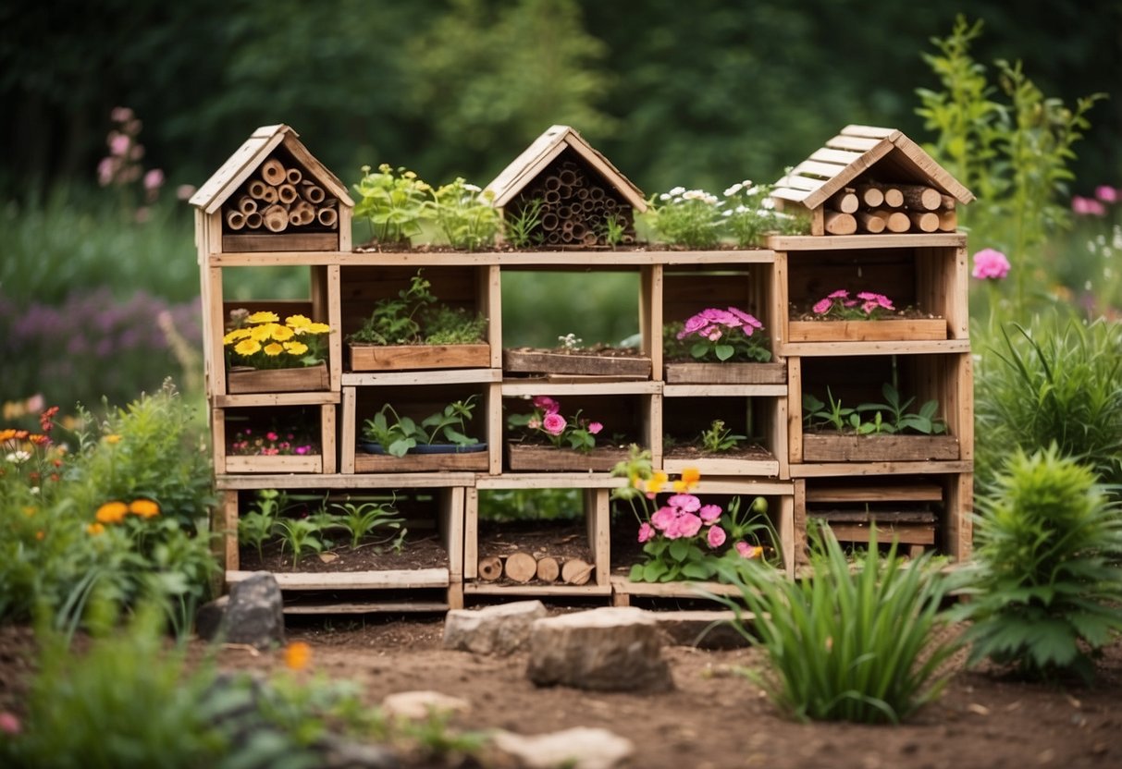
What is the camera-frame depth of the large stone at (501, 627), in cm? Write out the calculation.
Edges: (443, 629), (547, 615)
Actual span across the view ~ 37.8 cm
Apparent span = sqrt((547 - 443)**2 + (629 - 615)**2) = 105 px
Focal length ~ 1320 px
Distance = focal length * actual span / apparent span = 1320 * 37.8 / 105 = 475.2 cm
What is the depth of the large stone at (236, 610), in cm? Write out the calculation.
Edges: (197, 613), (283, 613)
Actual span across the view ~ 30.7 cm
Apparent span = 283 - 197 = 86 px
Distance = focal length * actual span / apparent span = 1320 * 30.7 / 86 = 471.2 cm
